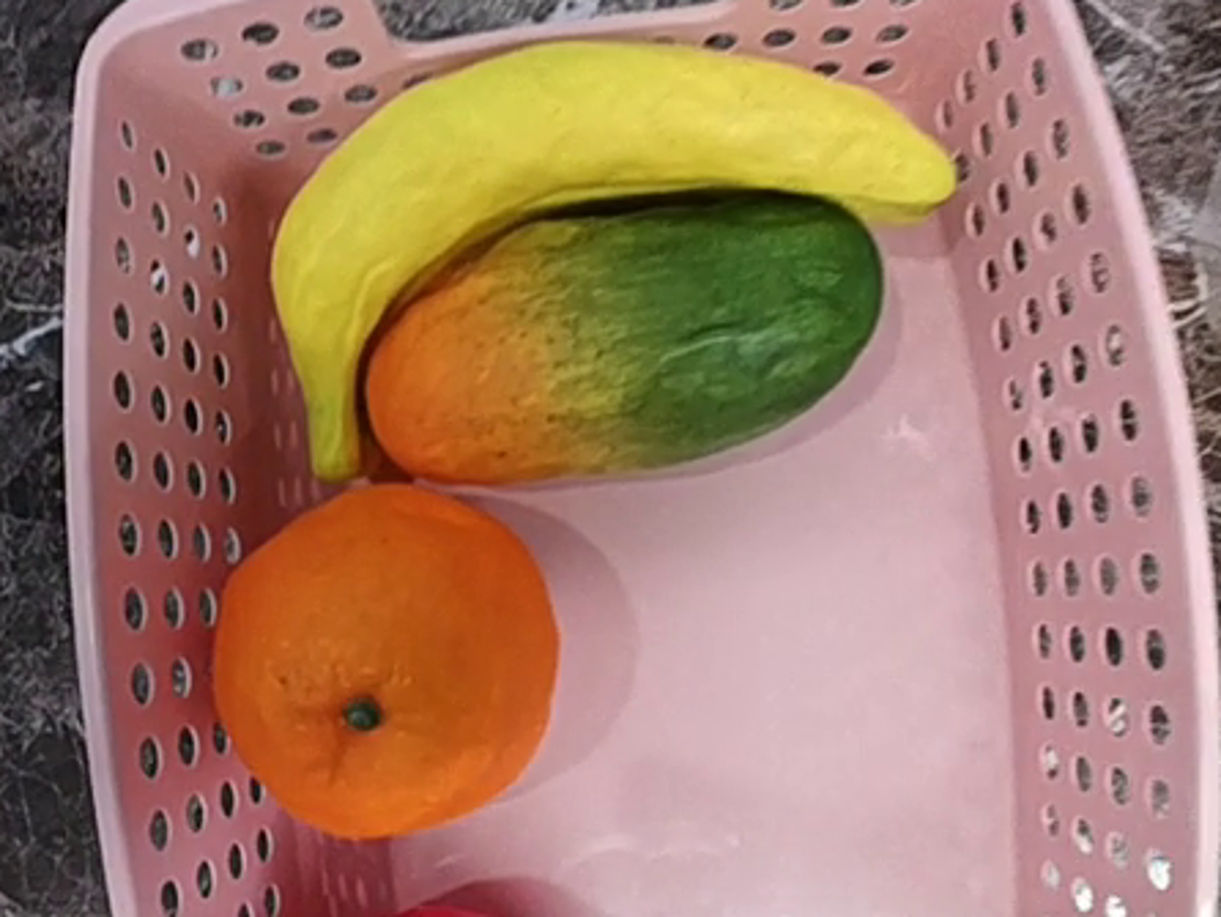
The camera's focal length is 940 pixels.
[request] From the camera's view, does putting your hand on the right side of the green-orange fruit @ (x=644, y=335) and pushing move the green-orange fruit @ (x=644, y=335) toward the orange @ (x=390, y=644)?
[reply] yes
[request] With x increasing toward the image's left edge, which of the green-orange fruit @ (x=644, y=335) or the orange @ (x=390, y=644) has the larger x?
[reply] the orange
